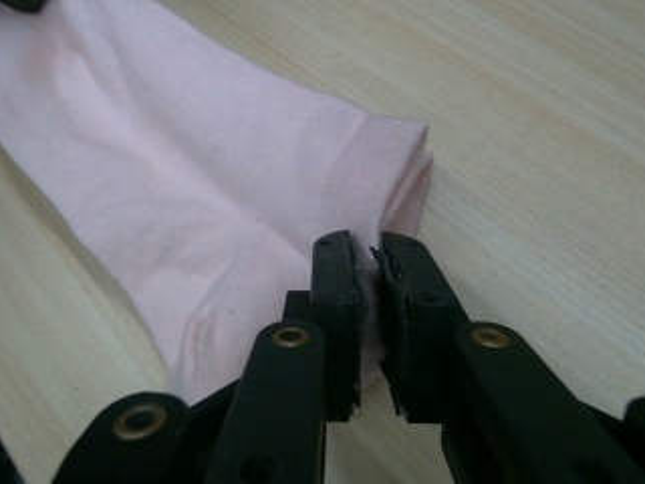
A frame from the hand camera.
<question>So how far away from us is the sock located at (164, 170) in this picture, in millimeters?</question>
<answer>Approximately 123 millimeters.</answer>
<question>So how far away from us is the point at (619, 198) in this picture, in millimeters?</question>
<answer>Approximately 128 millimeters.</answer>
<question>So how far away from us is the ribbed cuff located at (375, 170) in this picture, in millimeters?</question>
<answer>Approximately 102 millimeters.</answer>
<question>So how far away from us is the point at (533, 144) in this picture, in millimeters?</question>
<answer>Approximately 138 millimeters.</answer>
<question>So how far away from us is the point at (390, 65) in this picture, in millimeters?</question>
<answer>Approximately 157 millimeters.</answer>
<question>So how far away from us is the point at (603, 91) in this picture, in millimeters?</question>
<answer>Approximately 142 millimeters.</answer>
